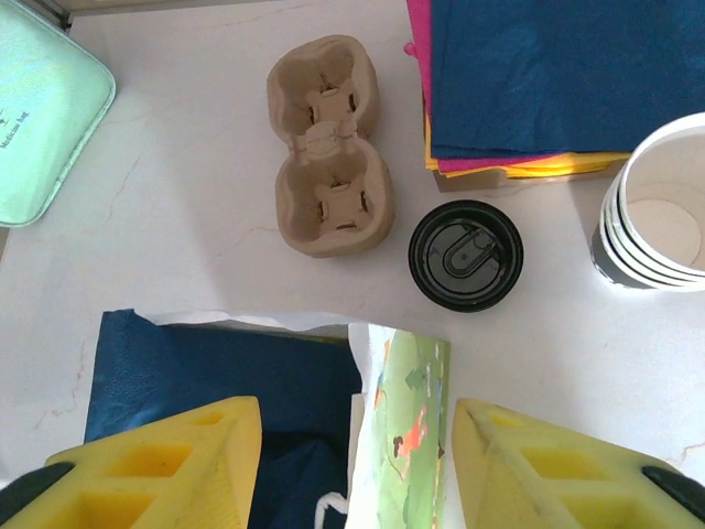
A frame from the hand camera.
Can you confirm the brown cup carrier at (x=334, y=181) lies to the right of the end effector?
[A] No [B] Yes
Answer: A
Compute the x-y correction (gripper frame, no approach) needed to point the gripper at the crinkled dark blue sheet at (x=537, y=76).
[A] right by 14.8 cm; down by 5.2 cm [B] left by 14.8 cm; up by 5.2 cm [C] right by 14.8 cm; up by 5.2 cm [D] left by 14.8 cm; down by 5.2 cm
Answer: C
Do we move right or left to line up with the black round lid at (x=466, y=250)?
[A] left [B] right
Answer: B
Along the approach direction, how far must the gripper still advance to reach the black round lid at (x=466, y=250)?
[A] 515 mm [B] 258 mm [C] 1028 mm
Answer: B
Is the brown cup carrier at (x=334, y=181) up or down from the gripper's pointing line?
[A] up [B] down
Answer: B
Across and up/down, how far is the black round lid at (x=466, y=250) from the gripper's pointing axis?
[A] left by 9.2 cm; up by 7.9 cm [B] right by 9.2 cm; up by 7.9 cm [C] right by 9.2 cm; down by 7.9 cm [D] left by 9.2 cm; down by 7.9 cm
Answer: C
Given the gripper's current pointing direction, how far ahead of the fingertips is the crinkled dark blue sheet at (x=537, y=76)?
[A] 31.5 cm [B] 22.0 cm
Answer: A
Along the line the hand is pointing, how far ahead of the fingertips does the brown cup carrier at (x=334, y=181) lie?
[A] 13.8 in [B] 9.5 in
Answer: A
